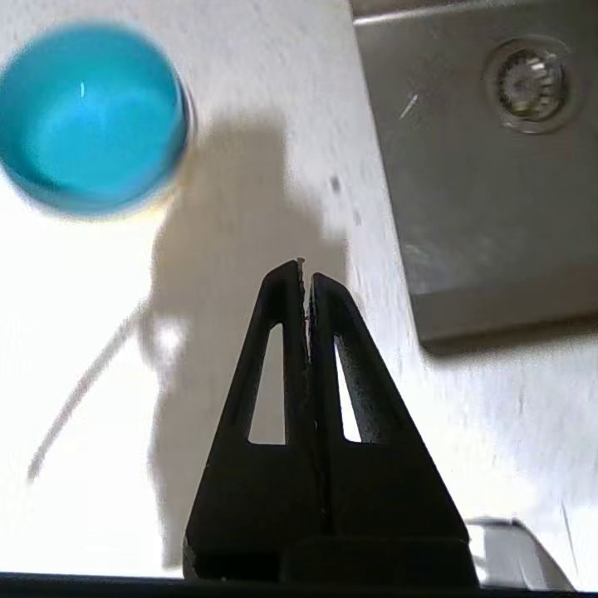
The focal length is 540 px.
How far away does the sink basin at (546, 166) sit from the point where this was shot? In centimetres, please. Around 37.1 cm.
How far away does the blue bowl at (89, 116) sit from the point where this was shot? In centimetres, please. Around 34.8 cm.
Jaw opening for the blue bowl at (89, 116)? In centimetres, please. 11.7 cm or so.
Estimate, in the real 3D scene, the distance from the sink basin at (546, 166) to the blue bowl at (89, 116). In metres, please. 0.309 m
